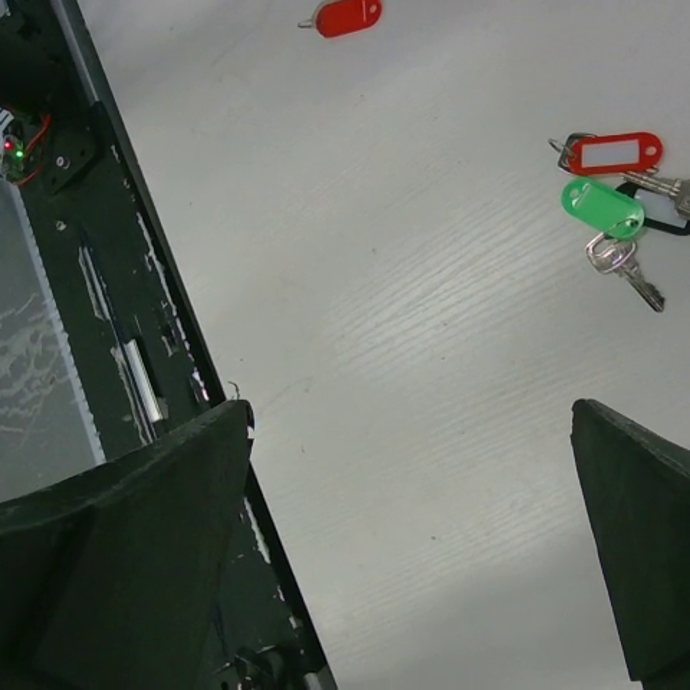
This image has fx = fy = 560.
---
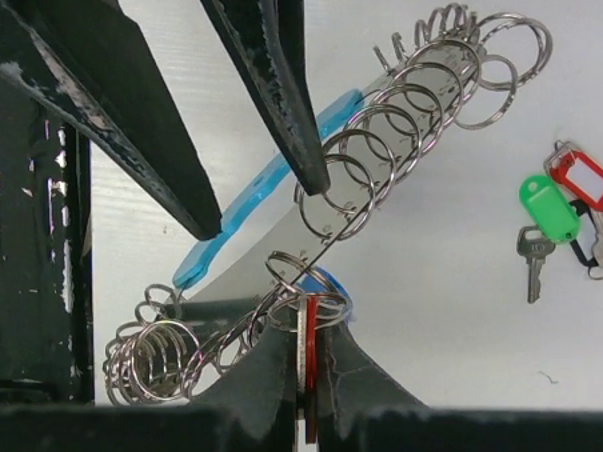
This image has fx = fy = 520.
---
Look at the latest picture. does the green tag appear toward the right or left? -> right
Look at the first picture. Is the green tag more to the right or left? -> right
